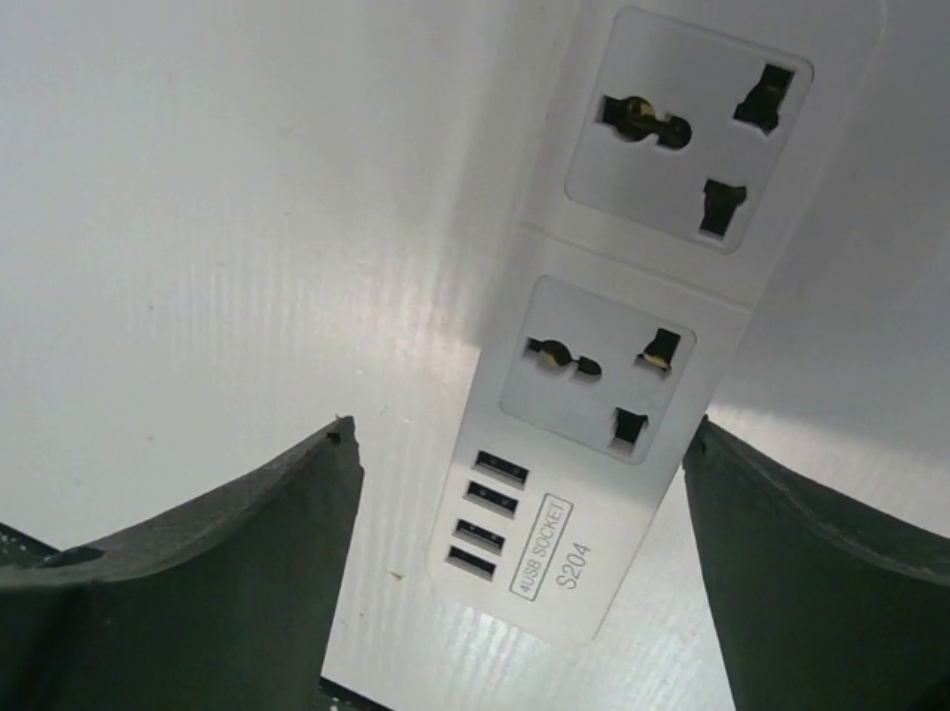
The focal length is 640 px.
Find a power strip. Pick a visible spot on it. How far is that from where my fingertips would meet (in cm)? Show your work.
Where the fingertips would meet: pixel (522, 430), depth ≈ 14.9 cm
Power strip: pixel (661, 207), depth ≈ 11.7 cm
Ahead = object depth - fingertip depth = 11.7 - 14.9 = -3.2 cm
Right of the fingertips ≈ 2.6 cm
Down from the fingertips ≈ -4.4 cm
Total distance = √(ahead² + right² + down²) = √((-3.2)² + 2.6² + (-4.4)²) = 6.0 cm
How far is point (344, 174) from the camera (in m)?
0.166
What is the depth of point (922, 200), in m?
0.131
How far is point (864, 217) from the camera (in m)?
0.136
